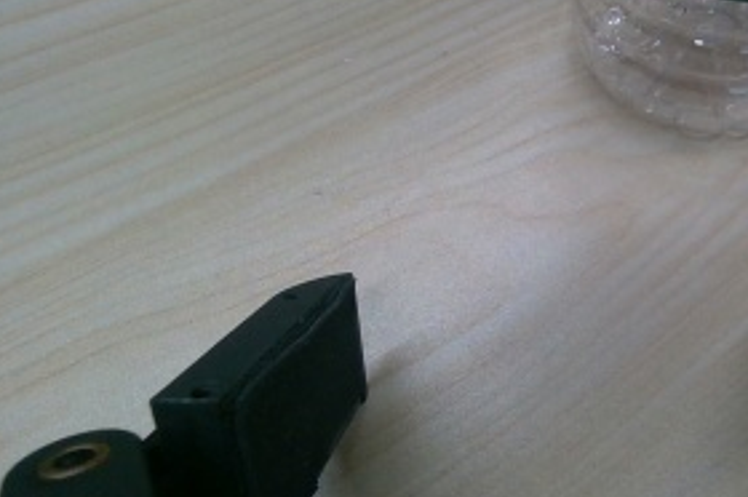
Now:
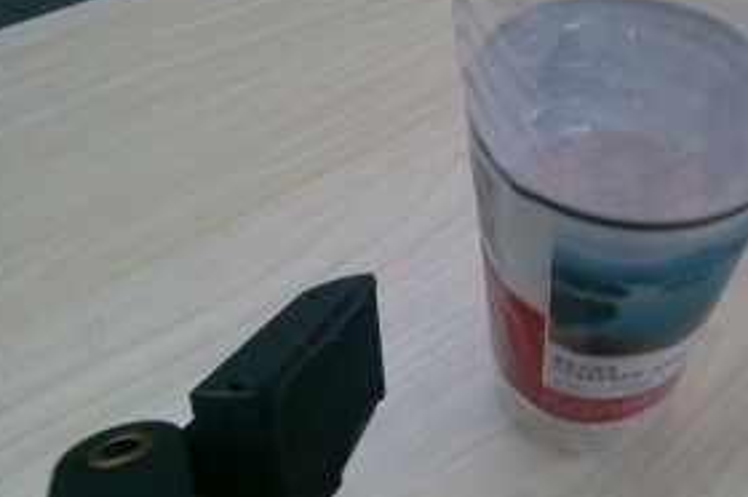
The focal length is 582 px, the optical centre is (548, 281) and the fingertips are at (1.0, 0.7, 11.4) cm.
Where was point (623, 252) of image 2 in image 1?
out of view
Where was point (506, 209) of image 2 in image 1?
out of view
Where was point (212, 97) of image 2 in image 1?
out of view
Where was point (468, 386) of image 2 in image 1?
[535, 66]
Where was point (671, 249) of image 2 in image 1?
out of view
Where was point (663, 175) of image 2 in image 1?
out of view
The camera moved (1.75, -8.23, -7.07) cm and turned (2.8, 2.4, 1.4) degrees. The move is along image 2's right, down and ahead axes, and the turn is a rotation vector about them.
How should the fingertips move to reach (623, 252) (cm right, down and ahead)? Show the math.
Same point in image 1: out of view, so can't triangulate
Depth ≈ 10.6 cm
Right of the camera = (x − centre x) × depth / focal length = (623 − 548) × 10.6 / 582 = 1.4 cm
Down from the camera = (y − centre y) × depth / focal length = (252 − 281) × 10.6 / 582 = -0.5 cm
Offset = (right, down, depth) − fingertips = (1.4, -0.5, 10.6) − (1.0, 0.7, 11.4) = (0.4, -1.2, -0.8) cm
Between the fingers? maybe
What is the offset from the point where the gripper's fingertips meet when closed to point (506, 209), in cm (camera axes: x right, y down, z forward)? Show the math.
Same point in image 1: out of view, so can't triangulate
Depth ≈ 11.2 cm
Right of the camera = (x − centre x) × depth / focal length = (506 − 548) × 11.2 / 582 = -0.8 cm
Down from the camera = (y − centre y) × depth / focal length = (209 − 281) × 11.2 / 582 = -1.4 cm
Offset = (right, down, depth) − fingertips = (-0.8, -1.4, 11.2) − (1.0, 0.7, 11.4) = (-1.8, -2.1, -0.2) cm
Between the fingers? no
